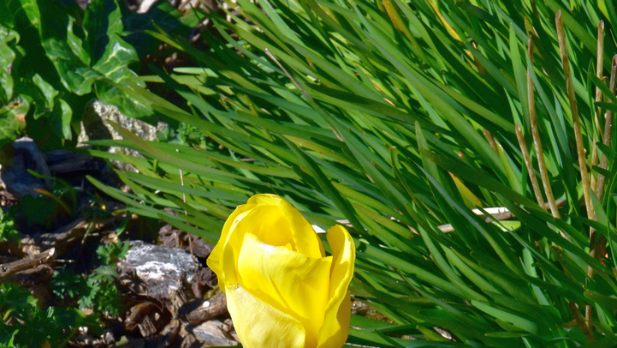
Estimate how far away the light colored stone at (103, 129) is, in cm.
178.4
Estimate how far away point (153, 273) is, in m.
1.675
